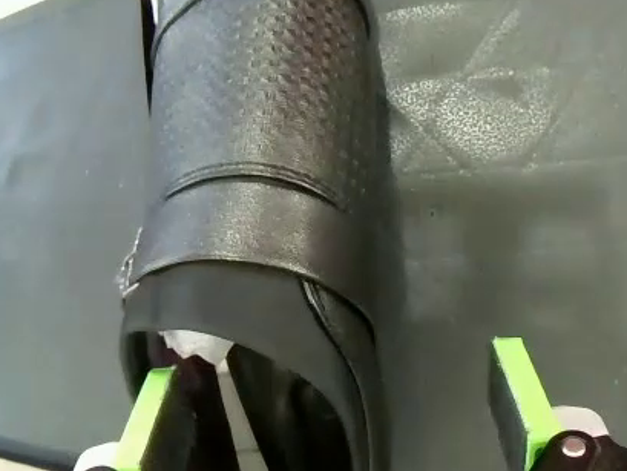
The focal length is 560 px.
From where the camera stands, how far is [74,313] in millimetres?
261

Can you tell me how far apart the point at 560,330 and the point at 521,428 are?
0.106 meters

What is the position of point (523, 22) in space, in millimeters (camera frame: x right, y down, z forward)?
(76, -76, 180)

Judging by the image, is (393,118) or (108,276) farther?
(108,276)

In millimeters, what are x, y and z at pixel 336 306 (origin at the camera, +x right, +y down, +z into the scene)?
(6, 17, 135)

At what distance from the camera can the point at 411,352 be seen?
21.6cm

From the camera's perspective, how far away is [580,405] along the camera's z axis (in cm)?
19.8

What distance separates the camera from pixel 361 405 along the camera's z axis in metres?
0.134

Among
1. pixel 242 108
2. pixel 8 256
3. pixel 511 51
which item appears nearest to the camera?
pixel 242 108

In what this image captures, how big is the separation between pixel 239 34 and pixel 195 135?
0.036 meters

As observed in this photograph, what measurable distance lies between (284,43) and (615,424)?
19.1cm

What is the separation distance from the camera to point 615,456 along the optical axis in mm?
92

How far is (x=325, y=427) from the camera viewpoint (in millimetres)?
190

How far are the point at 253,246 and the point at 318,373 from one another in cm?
3.3

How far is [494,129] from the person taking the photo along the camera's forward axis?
190mm

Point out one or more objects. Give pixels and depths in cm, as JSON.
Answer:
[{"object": "black stand", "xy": [540, 140], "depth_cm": 18.6}]

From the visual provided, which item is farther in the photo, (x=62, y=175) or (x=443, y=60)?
(x=62, y=175)

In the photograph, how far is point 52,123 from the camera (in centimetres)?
24.6
